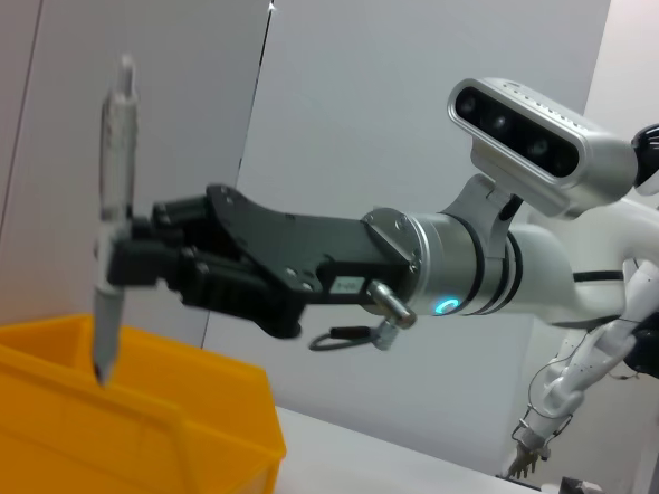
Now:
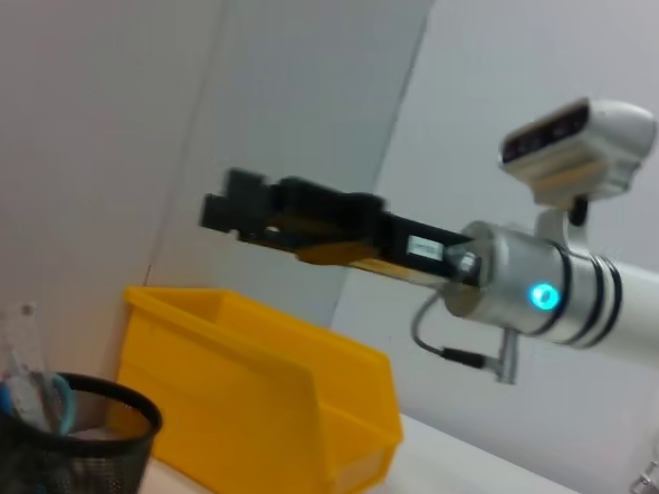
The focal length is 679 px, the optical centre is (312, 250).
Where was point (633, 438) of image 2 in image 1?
[508, 406]
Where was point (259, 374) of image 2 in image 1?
[123, 416]
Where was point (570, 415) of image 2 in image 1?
[448, 391]
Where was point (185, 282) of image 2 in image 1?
[35, 314]
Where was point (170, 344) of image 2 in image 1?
[19, 392]
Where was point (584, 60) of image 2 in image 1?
[434, 42]
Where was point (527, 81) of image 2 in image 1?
[381, 65]
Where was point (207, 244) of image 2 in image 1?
[55, 269]
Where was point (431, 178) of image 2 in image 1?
[297, 168]
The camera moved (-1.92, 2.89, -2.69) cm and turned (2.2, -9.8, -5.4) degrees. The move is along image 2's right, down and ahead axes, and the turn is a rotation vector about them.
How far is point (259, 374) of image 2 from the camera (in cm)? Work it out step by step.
In image 1: (123, 416)
Lens distortion: small
Corrected for the turn = (123, 416) rotated by (-2.2, 9.8, 5.4) degrees = (227, 425)
Parallax in y = 425 − 374 = 51 px
Pixels from centre = 425 − 250 = 175 px
Depth = (focal length × move down − pixels from centre × move ahead) / parallax = (679 × 2.89 − 175 × (-2.69)) / 51 = (1962.31 − (-470.75)) / 51 = 2433.06 / 51 = 47.7 cm
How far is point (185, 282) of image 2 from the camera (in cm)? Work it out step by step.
In image 1: (35, 314)
Lens distortion: small
Corrected for the turn = (35, 314) rotated by (-2.2, 9.8, 5.4) degrees = (156, 317)
Parallax in y = 317 − 282 = 35 px
Pixels from centre = 317 − 250 = 67 px
Depth = (focal length × move down − pixels from centre × move ahead) / parallax = (679 × 2.89 − 67 × (-2.69)) / 35 = (1962.31 − (-180.23)) / 35 = 2142.54 / 35 = 61.2 cm
